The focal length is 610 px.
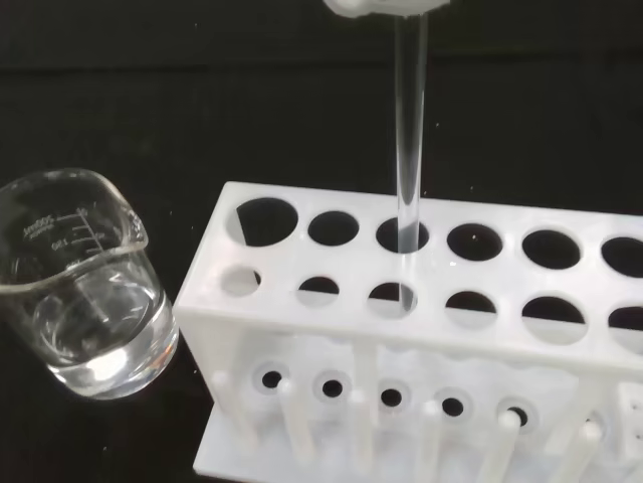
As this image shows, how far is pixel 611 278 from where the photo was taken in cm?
22.9

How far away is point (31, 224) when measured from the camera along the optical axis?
288mm

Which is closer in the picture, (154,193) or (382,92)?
(154,193)

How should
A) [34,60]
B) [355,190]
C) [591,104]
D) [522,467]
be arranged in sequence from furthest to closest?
[34,60], [591,104], [355,190], [522,467]

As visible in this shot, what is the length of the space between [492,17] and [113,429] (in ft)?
1.370

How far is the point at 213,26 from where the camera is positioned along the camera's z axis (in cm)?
52.7

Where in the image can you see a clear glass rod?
[407,151]

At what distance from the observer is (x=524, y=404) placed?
290 mm

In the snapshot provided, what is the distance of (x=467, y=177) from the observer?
0.392 metres

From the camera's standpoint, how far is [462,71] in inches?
18.20

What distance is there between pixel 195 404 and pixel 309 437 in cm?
7.2

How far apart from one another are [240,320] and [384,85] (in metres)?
0.283

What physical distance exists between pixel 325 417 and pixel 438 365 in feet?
0.204

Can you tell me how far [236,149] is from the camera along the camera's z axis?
0.425m

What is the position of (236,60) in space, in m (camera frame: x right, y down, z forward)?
(-0.070, -0.145, 0.493)

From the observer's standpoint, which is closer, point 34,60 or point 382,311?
point 382,311

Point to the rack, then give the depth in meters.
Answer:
[401, 331], 0.220 meters

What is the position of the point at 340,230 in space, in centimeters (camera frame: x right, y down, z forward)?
(0.9, -0.7, 35.7)

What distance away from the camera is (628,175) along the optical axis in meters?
0.383
